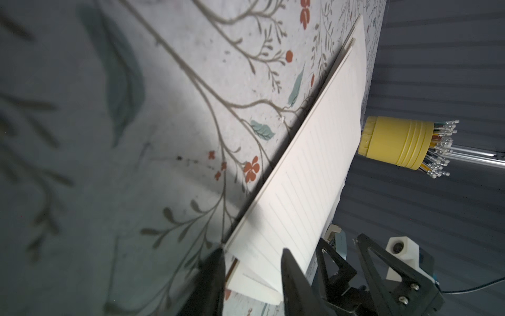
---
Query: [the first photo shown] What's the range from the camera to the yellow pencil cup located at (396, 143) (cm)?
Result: 42.8 centimeters.
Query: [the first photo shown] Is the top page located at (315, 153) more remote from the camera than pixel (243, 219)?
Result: Yep.
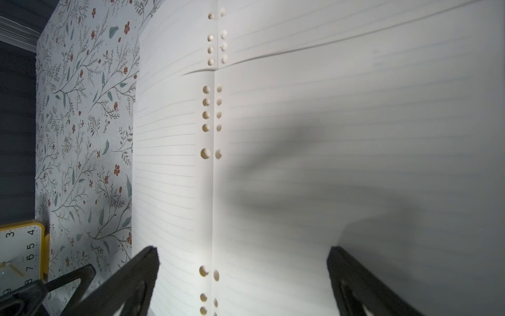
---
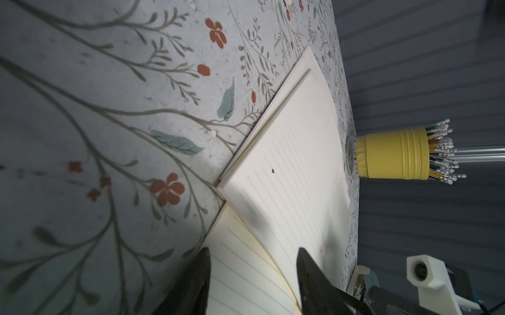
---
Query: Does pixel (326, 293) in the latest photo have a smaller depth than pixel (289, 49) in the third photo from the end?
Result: Yep.
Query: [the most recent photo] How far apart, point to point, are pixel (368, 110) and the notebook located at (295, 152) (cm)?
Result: 60.1 centimeters.
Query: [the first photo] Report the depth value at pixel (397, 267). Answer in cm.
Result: 18.3 centimeters.
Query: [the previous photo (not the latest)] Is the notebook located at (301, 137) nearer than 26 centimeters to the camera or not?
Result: Yep.
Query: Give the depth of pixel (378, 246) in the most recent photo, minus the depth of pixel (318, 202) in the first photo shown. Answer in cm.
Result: 40.7 centimeters.
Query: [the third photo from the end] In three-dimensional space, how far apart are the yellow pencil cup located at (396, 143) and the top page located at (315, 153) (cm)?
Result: 40.5 centimeters.
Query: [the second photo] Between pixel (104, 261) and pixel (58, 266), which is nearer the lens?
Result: Pixel (104, 261).
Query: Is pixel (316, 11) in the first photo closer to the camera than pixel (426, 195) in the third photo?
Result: Yep.
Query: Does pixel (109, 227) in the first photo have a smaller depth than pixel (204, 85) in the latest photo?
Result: Yep.
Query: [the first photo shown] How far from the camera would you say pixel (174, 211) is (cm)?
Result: 6.5 centimeters.
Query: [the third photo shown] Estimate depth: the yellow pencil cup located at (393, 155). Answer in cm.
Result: 40.0 centimeters.
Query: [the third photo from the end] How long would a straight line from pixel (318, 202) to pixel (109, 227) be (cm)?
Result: 16.5 centimeters.
